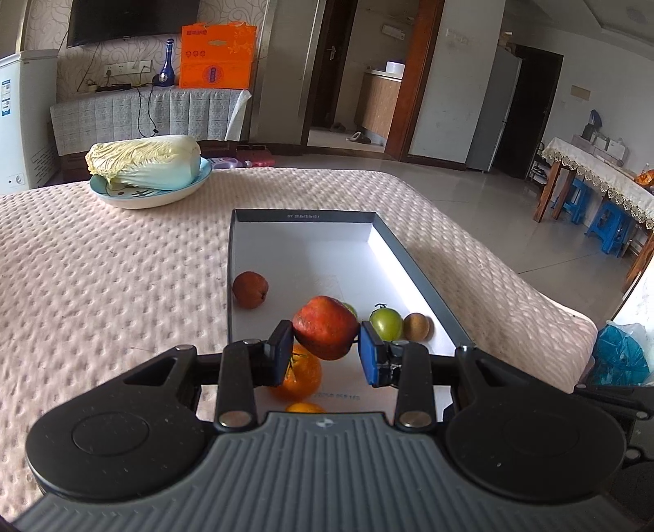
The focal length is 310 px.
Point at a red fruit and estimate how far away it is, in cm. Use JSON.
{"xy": [325, 325], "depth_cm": 13.6}
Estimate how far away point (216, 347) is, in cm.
22.0
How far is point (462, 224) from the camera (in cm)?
180.1
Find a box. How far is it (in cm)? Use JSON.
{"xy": [346, 255], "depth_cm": 34.8}
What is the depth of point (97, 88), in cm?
132.9
